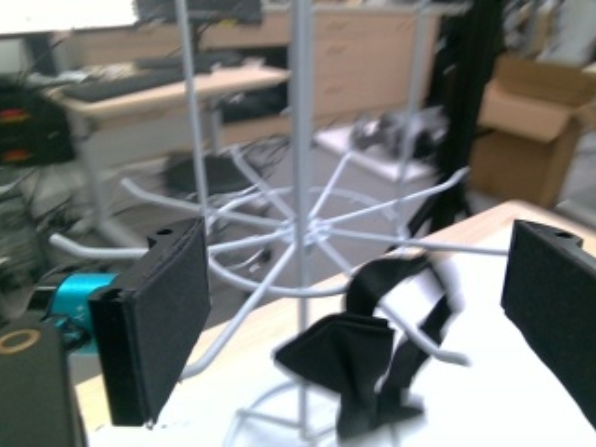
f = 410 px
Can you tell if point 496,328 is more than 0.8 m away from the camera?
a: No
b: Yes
a
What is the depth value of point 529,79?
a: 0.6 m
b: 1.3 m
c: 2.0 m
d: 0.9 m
c
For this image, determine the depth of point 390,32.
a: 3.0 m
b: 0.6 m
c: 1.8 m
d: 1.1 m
a
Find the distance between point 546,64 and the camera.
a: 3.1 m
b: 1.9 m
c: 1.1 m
b
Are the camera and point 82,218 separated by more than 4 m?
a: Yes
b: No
b
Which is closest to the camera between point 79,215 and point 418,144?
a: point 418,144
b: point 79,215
b
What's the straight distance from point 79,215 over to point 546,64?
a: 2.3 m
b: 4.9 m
a
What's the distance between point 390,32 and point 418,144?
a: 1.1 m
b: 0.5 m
a
